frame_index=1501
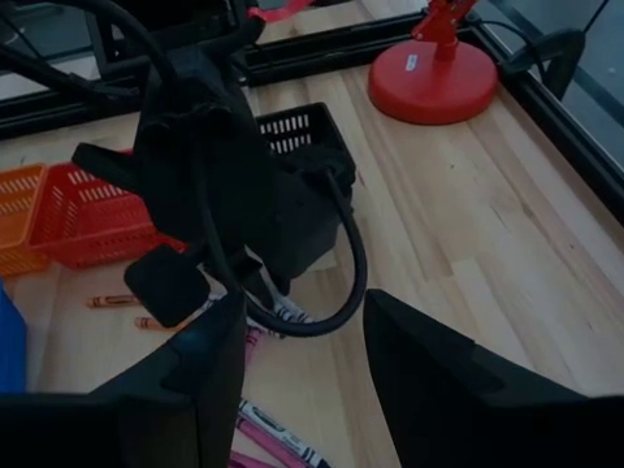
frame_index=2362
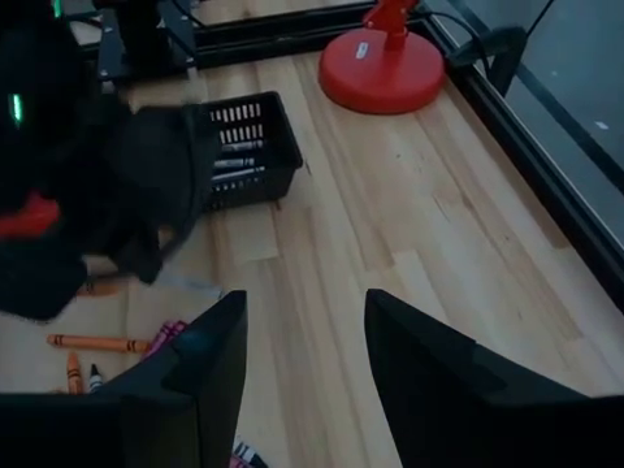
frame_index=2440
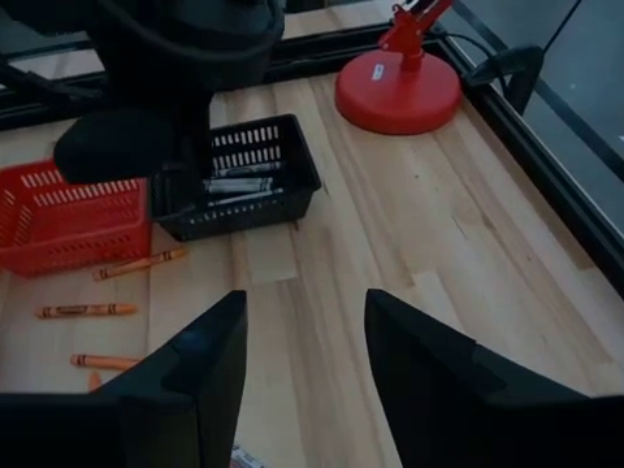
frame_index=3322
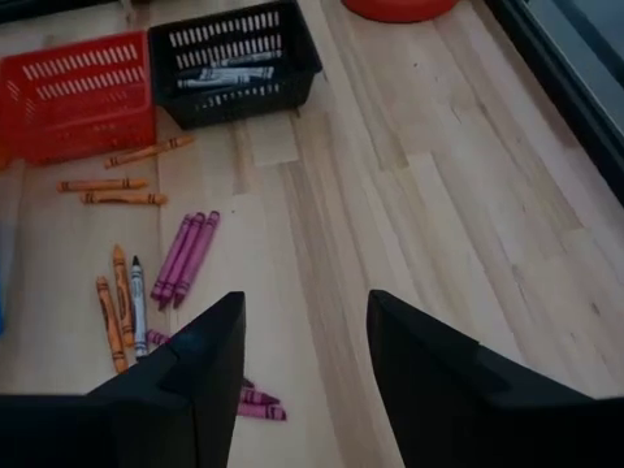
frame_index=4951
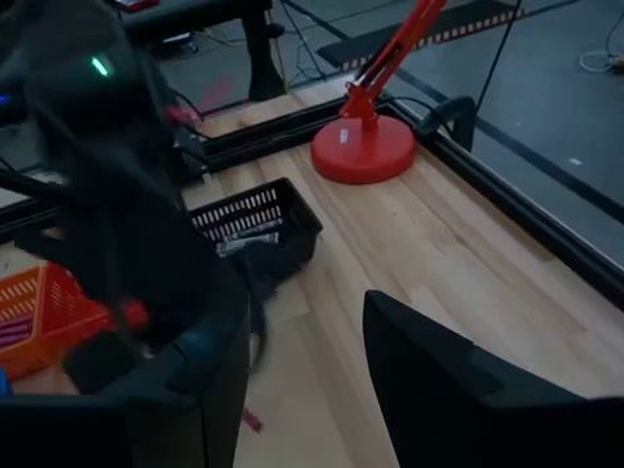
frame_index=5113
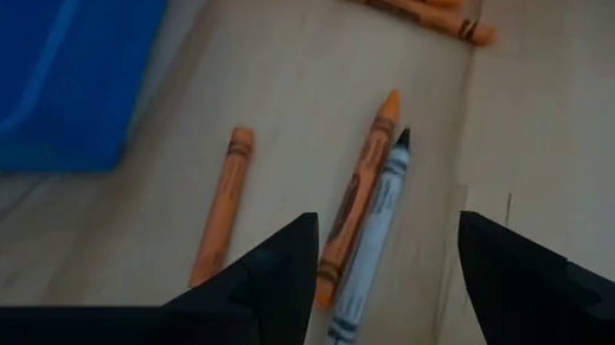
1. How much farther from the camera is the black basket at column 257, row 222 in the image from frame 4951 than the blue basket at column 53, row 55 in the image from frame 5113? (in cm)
42.6 cm
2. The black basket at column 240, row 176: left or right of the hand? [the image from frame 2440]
left
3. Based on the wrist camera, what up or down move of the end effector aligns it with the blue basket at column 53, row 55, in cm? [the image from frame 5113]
up: 4.6 cm
